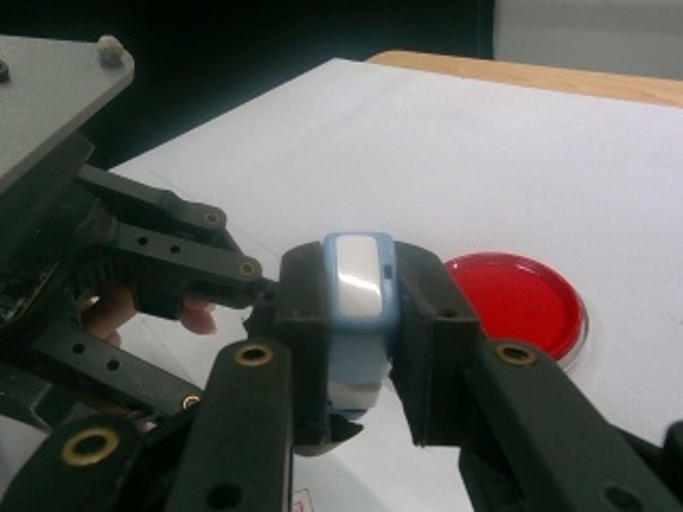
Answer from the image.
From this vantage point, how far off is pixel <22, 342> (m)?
0.114 metres
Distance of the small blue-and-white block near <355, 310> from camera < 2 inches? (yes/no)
no
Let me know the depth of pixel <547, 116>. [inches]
15.5 inches
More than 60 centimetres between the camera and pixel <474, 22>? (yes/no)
yes
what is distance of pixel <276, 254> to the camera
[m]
0.313 metres
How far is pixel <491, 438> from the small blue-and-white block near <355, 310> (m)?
0.033 metres
